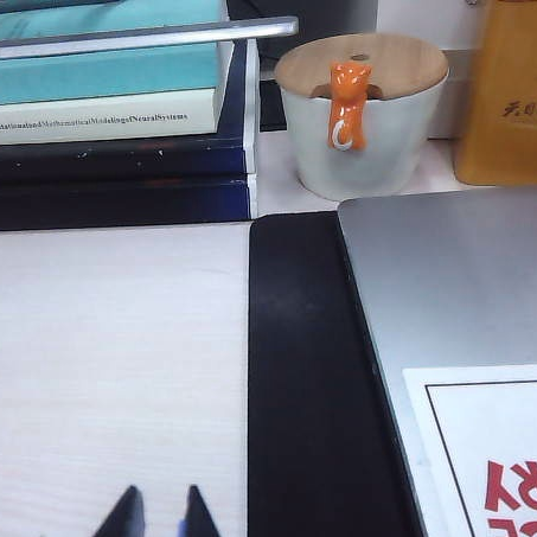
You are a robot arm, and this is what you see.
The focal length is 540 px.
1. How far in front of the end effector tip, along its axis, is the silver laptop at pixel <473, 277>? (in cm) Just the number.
16.3
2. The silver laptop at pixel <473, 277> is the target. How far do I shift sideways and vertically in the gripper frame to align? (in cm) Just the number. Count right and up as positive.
+12.8, -5.2
